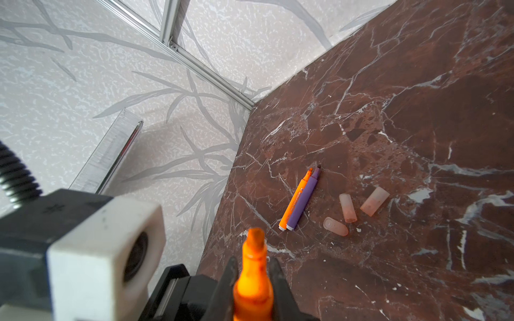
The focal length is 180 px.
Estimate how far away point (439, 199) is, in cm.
19.1
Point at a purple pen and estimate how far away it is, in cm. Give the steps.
Location: (306, 194)
Endpoints: (288, 229), (318, 167)
Apparent size = sqrt((318 - 288)**2 + (229 - 167)**2) = 69 px
Actual size ~ 11.9 cm
Depth = focal length * actual size / apparent size = 180 * 11.9 / 69 = 31.0 cm
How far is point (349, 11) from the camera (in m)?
0.424
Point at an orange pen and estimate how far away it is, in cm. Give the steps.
Location: (282, 225)
Endpoints: (280, 229), (308, 170)
Apparent size = sqrt((308 - 280)**2 + (229 - 170)**2) = 65 px
Actual size ~ 11.7 cm
Depth = focal length * actual size / apparent size = 180 * 11.7 / 65 = 32.4 cm
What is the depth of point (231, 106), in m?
0.794
